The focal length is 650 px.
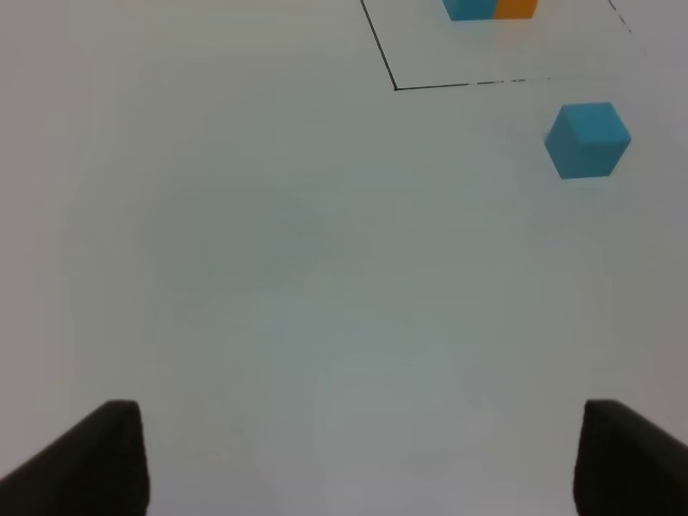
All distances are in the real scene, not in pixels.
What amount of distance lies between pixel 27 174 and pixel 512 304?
1.067 feet

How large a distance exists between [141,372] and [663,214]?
1.203 feet

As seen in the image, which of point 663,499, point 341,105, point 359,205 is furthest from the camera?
point 341,105

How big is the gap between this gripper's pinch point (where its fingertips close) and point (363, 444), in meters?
0.232

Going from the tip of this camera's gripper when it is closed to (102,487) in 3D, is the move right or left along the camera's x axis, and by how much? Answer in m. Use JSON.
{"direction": "left", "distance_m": 0.043}

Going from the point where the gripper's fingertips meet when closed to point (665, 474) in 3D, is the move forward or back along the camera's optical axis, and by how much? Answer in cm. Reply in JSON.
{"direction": "back", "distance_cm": 2.7}

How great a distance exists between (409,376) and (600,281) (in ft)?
0.493

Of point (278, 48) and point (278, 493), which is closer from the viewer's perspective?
point (278, 493)

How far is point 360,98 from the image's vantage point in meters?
0.509

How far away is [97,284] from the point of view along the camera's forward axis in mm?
387

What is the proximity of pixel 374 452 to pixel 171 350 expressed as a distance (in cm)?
12.6

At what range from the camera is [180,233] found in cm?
41.6

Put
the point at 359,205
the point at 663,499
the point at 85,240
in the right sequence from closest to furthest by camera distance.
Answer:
the point at 663,499
the point at 85,240
the point at 359,205

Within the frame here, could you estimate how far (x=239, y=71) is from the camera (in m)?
0.513

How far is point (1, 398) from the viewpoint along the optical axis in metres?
0.339

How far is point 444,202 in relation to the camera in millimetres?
455

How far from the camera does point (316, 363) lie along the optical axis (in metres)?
0.371

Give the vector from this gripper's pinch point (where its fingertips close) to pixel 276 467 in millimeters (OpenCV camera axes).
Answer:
(-41, 74, 210)

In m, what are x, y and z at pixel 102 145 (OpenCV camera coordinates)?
(-0.171, -0.080, 0.454)

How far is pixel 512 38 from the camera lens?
1.872 ft

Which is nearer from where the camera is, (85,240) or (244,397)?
(244,397)

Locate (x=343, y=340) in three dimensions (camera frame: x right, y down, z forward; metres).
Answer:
(-0.004, 0.046, 0.382)

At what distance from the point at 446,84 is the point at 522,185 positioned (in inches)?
4.52

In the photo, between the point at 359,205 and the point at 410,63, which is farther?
the point at 410,63

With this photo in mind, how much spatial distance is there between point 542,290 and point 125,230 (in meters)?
0.267

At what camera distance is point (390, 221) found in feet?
1.442

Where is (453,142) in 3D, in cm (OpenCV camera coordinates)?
(7.7, -9.0, 49.0)
